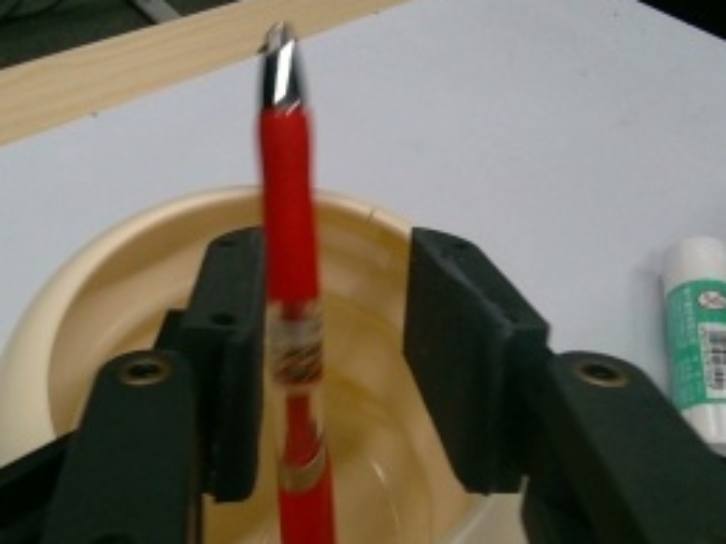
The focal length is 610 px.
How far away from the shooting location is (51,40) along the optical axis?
148.5 centimetres

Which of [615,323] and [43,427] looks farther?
[615,323]

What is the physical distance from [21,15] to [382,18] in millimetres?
1564

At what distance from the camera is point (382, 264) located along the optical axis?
0.453 feet

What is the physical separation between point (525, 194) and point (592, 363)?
0.233m

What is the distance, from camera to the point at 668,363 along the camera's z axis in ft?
0.780

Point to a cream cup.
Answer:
(65, 318)

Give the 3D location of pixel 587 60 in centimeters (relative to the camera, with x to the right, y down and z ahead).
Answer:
(13.9, -13.3, 40.0)

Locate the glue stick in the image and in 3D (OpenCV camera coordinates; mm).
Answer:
(713,346), at (120, 26, 224)

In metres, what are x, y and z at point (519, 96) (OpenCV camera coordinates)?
(0.088, -0.100, 0.360)

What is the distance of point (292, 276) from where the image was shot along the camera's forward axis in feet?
0.335

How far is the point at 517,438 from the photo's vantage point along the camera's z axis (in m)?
0.082

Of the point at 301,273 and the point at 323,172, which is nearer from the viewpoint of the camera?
the point at 301,273

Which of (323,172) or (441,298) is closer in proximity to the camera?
(441,298)

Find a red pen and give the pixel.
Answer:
(290, 206)

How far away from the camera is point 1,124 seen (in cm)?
30.7

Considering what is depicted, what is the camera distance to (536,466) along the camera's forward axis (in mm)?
78

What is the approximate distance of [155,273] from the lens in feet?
0.415

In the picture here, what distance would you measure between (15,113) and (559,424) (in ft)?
1.116

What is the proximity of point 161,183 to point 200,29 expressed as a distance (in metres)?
0.182
